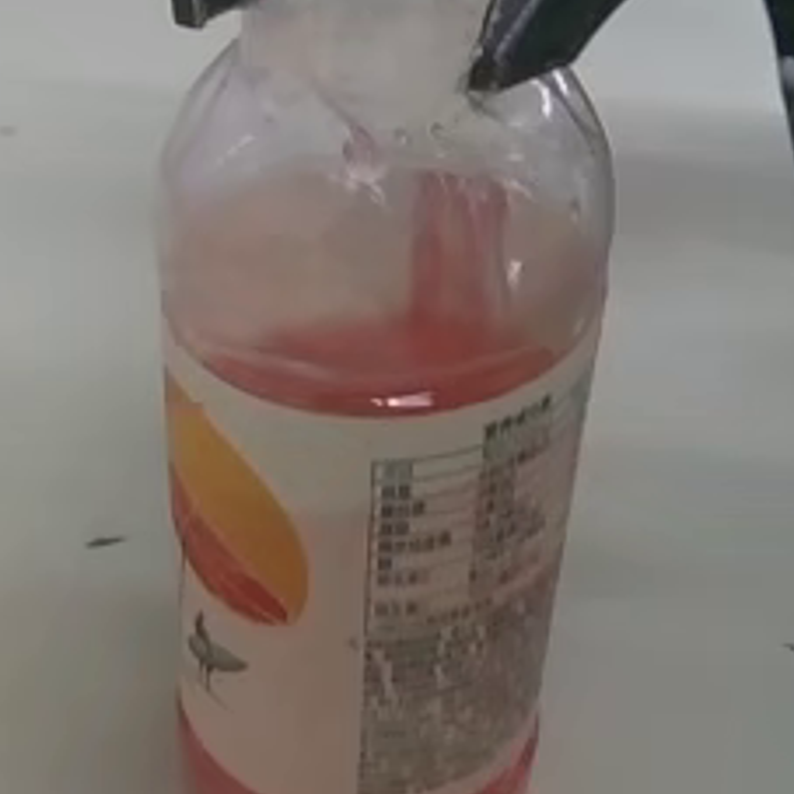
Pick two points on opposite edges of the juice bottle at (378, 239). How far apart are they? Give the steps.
Actual size ~ 5.7 cm
Opposite edges: (162, 239), (610, 239)
Size in pixels = 610 - 162 = 448 px
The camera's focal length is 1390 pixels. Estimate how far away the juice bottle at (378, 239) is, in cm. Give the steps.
Depth = focal length * actual size / size in pixels = 1390 * 5.7 / 448 = 17.7 cm
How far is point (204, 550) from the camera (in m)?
0.196
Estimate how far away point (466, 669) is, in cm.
20.0
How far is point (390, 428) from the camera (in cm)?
17.4
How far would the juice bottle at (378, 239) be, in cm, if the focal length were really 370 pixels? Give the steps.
Depth = focal length * actual size / size in pixels = 370 * 5.7 / 448 = 4.7 cm
